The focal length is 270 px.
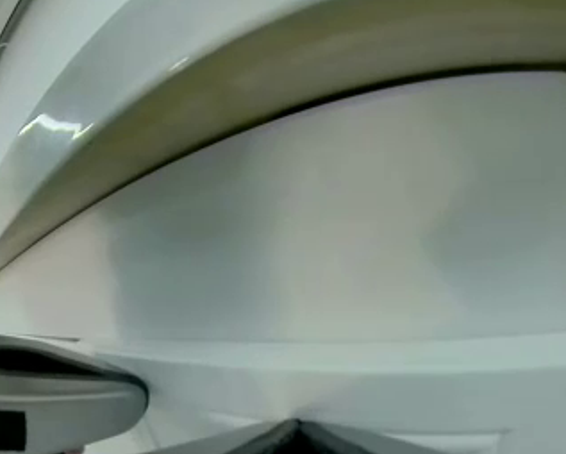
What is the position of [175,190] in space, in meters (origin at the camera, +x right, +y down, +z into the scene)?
(-0.048, -0.017, 0.122)

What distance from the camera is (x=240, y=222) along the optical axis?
4.27 inches

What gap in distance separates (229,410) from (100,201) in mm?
138

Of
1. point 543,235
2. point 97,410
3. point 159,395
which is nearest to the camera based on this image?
point 543,235

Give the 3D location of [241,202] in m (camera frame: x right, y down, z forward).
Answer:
(-0.016, -0.010, 0.108)

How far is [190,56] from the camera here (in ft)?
0.223

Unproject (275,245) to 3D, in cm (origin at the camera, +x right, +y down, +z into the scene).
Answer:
(-0.3, 0.7, 10.2)

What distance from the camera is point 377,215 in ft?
0.283

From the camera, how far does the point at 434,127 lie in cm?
7.8

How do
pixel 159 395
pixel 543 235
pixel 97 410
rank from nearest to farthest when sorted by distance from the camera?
1. pixel 543 235
2. pixel 97 410
3. pixel 159 395

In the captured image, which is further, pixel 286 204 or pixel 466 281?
pixel 286 204

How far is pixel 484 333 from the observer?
0.071 meters

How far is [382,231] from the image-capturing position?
0.086m

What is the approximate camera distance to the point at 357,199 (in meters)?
0.089

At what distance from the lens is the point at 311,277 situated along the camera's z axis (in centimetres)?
9.7

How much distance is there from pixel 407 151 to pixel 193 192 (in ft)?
0.281

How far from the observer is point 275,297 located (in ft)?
0.340

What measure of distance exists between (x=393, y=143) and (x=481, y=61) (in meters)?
0.040

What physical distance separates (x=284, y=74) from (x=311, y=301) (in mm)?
76

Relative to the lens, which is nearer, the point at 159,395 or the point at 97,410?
the point at 97,410

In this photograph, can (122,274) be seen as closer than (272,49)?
No

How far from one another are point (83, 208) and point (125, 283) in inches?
2.36
